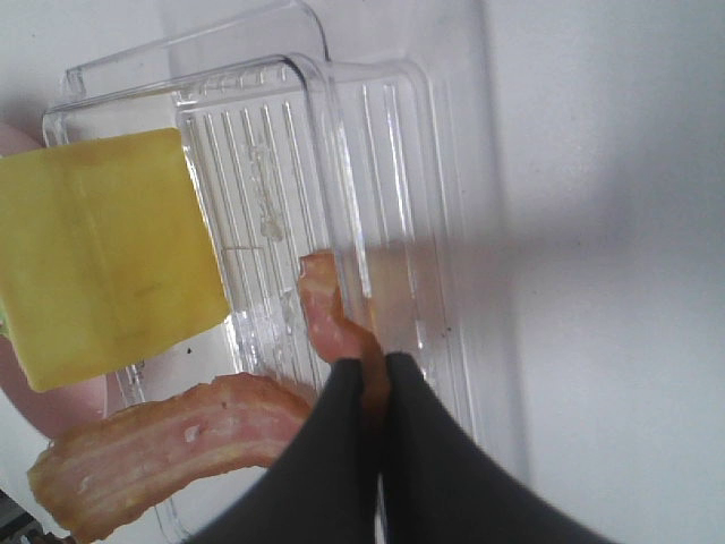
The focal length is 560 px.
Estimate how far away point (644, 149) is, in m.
0.137
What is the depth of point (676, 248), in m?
0.140
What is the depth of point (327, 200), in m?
0.203
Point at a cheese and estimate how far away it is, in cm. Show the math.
Location: (109, 271)
Edge pixels: (66, 147), (128, 364)
Apparent size = √((128 - 66)² + (364 - 147)²) = 226 px
Actual size ≈ 8.5 cm
Depth = focal length × actual size / apparent size = 560 × 8.5 / 226 = 21.1 cm
